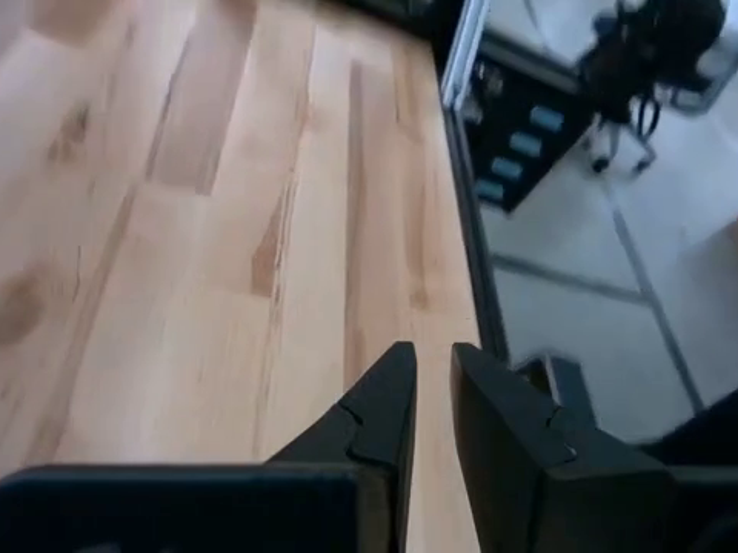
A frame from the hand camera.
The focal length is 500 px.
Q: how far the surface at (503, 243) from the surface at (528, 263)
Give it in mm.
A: ~121 mm.
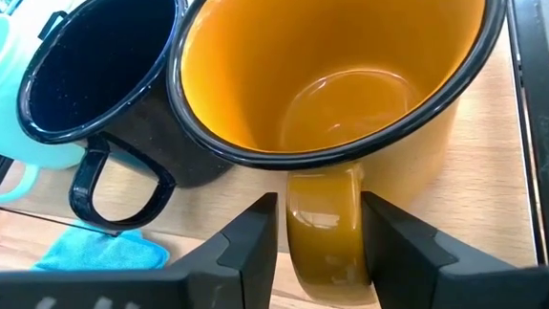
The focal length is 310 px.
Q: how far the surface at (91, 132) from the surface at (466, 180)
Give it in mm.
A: ~174 mm.
